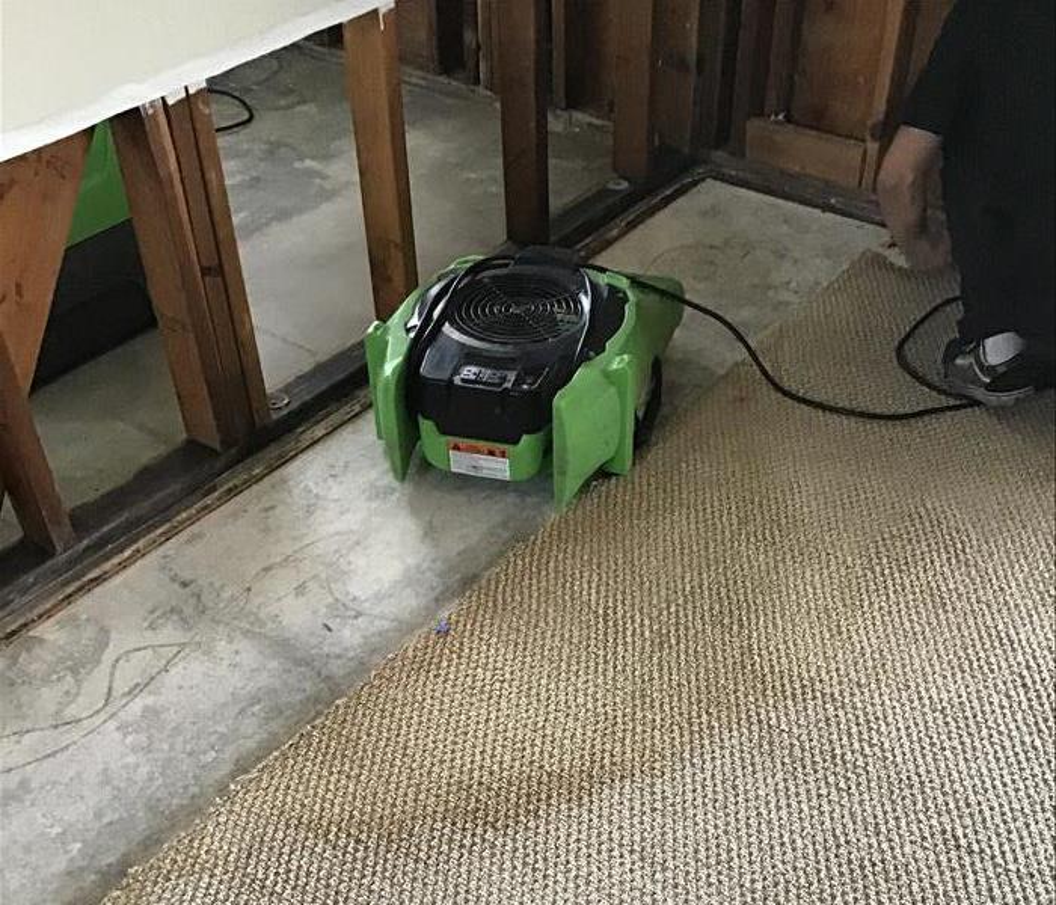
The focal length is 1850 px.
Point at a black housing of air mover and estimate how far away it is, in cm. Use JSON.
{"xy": [506, 343], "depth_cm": 307.9}
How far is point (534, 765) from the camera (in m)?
2.73
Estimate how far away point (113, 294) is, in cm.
351.2
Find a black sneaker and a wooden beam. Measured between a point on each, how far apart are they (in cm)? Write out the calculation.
Black sneaker: at (993, 376), depth ≈ 330.9 cm
Wooden beam: at (175, 273), depth ≈ 305.1 cm
Offset across the image ≈ 142.1 cm
Depth offset = 330.9 - 305.1 = 25.8 cm
Straight-line distance = sqrt(offset across the image^2 + depth offset^2) = sqrt(142.1^2 + 25.8^2) = 144.4 cm
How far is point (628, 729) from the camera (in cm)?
276.9
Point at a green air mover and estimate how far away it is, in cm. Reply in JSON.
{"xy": [521, 370], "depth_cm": 301.8}
